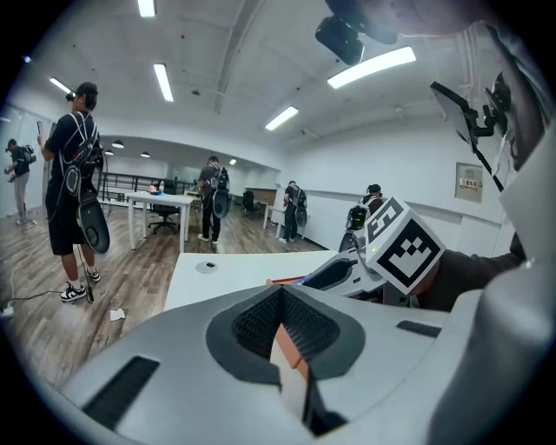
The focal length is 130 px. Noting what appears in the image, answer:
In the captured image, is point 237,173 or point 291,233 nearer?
point 291,233

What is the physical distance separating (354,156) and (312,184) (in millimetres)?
1368

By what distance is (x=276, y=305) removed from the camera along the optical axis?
0.10 m

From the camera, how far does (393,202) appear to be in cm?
12.5

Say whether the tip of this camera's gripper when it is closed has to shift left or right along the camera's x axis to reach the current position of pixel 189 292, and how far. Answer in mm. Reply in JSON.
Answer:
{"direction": "left", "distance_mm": 212}

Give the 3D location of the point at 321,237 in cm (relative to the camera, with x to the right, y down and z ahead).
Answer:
(105.9, 45.3, 325.7)

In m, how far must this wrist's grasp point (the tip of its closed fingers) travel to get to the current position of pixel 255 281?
0.28

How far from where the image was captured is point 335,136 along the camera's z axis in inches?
113.46

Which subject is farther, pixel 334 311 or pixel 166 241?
pixel 166 241

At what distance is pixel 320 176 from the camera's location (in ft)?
10.94

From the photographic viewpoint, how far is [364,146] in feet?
7.50

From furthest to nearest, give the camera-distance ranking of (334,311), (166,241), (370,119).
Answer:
(370,119) → (166,241) → (334,311)

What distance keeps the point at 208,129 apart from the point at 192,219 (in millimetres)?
2721

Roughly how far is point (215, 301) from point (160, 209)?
2787 millimetres

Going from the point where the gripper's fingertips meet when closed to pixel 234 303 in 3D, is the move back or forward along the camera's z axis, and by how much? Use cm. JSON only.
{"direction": "back", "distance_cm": 3.5}

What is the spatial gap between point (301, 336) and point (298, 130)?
4.38 meters

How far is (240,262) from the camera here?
43.1 cm

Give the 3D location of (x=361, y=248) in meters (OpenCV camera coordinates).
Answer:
(0.107, 0.037, 0.155)

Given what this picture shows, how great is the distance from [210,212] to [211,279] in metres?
2.13

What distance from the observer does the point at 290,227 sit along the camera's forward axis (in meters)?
3.11

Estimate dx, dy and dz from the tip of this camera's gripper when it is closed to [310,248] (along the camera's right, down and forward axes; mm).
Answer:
(732, 639, 3034)

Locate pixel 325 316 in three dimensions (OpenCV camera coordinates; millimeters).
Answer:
(27, 59, 67)

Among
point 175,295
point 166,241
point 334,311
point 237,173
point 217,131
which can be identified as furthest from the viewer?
point 237,173

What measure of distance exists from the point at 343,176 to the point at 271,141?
285.9 cm

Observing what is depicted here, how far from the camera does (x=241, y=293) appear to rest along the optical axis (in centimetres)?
8.8

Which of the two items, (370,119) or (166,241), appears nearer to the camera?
(166,241)

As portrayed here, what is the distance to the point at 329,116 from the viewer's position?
98.66 inches
